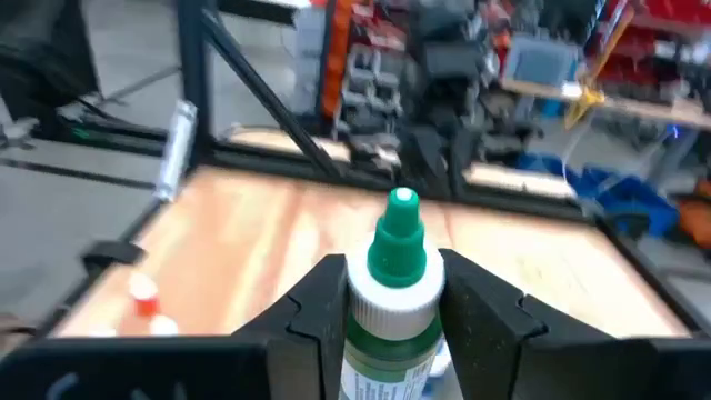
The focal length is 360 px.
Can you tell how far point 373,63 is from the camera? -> 2.11 meters
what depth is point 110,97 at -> 2.68 meters
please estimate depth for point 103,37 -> 3.62 meters
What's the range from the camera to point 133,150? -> 0.60 meters
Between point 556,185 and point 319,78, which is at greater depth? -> Point 319,78
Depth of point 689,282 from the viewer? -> 1.96 meters
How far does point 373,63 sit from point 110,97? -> 2.03 meters
